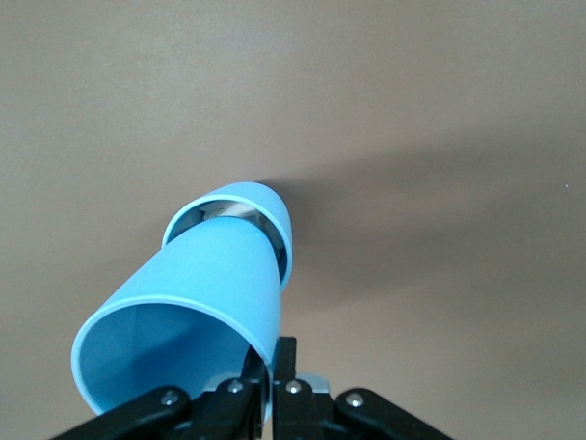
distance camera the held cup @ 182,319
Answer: Approx. 20.0 cm.
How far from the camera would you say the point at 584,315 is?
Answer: Approx. 33.2 cm.
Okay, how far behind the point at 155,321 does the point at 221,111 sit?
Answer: Approx. 11.3 cm.
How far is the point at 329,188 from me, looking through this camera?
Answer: Approx. 31.3 cm.
